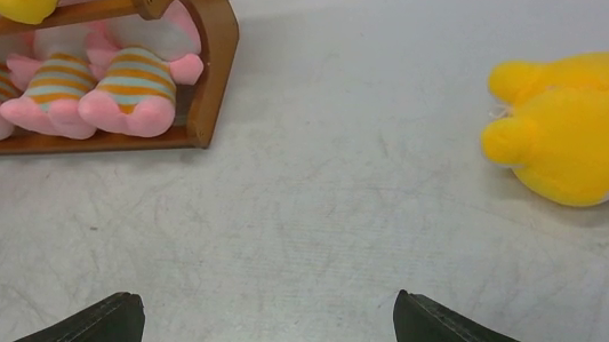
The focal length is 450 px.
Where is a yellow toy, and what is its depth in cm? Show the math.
Pixel: (566, 135)
Endpoints: (559, 61), (559, 203)
Apparent span = 203 - 61 = 142 px
Actual span: about 10.7 cm
Distance = focal length * actual span / apparent span = 450 * 10.7 / 142 = 33.9 cm
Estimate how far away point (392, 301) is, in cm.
36.8
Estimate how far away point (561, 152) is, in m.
0.32
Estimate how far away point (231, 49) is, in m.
0.55
